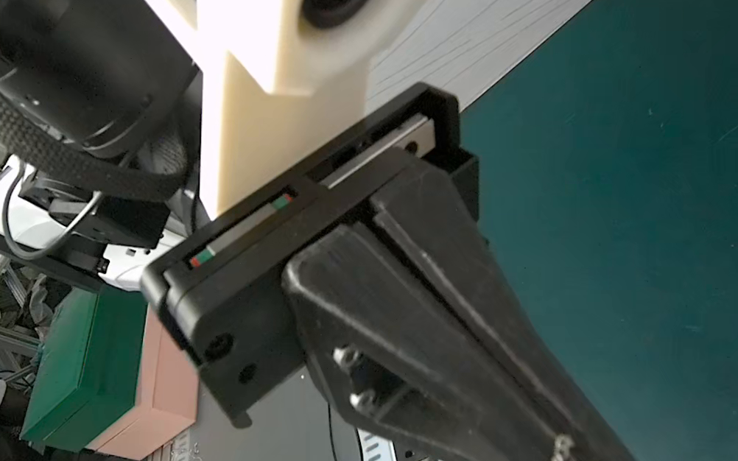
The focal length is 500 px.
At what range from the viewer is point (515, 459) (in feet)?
0.353

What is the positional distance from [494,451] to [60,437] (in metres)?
0.778

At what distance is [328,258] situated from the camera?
0.351 ft

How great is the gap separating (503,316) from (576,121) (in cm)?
48.5

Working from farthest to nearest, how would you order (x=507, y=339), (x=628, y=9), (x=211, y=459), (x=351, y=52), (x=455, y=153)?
(x=211, y=459) > (x=628, y=9) > (x=455, y=153) > (x=507, y=339) > (x=351, y=52)

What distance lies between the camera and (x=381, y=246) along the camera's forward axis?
0.111 m

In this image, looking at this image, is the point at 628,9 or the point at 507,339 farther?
the point at 628,9

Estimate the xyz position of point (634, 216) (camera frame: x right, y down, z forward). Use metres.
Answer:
(0.220, -0.010, 0.463)

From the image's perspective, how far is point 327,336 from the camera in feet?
0.378

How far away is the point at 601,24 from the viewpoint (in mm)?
584

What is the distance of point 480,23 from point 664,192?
0.286m

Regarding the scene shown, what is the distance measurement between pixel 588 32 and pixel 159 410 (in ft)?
2.301

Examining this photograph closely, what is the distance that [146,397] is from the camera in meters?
0.662

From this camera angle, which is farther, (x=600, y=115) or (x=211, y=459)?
(x=211, y=459)

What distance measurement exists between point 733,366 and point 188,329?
0.394 metres

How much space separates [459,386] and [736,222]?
394mm

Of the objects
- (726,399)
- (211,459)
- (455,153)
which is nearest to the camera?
(455,153)

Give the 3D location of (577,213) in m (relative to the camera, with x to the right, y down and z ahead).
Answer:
(0.187, -0.013, 0.497)

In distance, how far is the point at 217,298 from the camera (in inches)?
4.07

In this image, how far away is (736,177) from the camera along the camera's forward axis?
1.402ft

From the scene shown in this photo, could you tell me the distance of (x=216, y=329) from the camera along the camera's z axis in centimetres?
10.6

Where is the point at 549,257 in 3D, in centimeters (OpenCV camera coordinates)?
(16.3, 2.5, 49.4)

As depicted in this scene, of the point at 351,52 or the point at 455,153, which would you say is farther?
the point at 455,153
